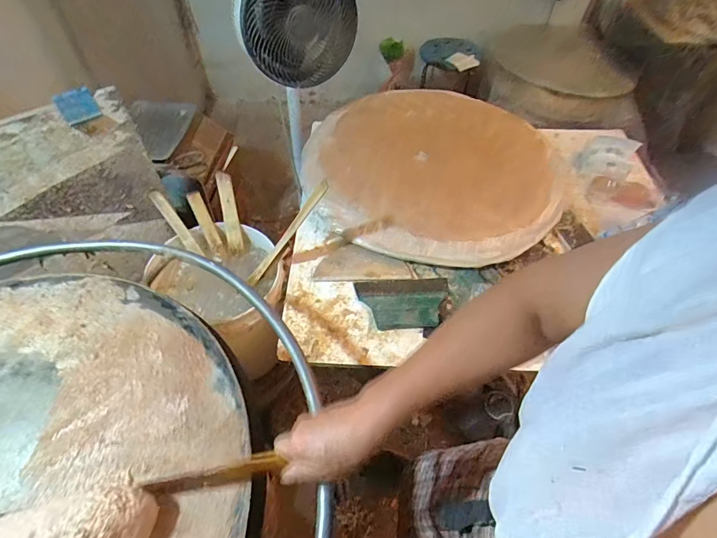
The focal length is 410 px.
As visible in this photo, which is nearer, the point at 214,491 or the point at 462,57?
the point at 214,491

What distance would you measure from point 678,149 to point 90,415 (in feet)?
7.900

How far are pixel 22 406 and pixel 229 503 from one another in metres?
0.296

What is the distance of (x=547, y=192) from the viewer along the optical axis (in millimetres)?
1030

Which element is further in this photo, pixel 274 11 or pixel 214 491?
pixel 274 11

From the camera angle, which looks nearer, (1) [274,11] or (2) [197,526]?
(2) [197,526]

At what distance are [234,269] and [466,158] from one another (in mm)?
660

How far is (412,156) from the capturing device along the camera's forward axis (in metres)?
1.096

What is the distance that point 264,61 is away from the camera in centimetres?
101.1

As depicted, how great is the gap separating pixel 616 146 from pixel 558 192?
241 mm

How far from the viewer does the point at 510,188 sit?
3.331 ft

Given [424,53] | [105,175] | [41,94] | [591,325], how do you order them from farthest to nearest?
[424,53]
[41,94]
[105,175]
[591,325]

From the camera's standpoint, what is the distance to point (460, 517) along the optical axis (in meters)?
0.506

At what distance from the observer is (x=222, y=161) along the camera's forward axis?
4.834 ft

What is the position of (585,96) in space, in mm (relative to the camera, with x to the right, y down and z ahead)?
(992, -757, 1784)

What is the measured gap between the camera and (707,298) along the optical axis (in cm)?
22.2

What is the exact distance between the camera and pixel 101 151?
885mm

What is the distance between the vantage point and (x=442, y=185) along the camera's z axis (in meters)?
1.015

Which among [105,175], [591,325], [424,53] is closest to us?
[591,325]

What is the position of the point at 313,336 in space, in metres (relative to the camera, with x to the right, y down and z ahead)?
(-0.088, 0.132, 0.798)

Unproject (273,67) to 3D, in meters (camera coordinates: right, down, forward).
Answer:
(-0.213, -0.508, 1.026)

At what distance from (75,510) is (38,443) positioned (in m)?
0.139

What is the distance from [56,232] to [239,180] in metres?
1.073
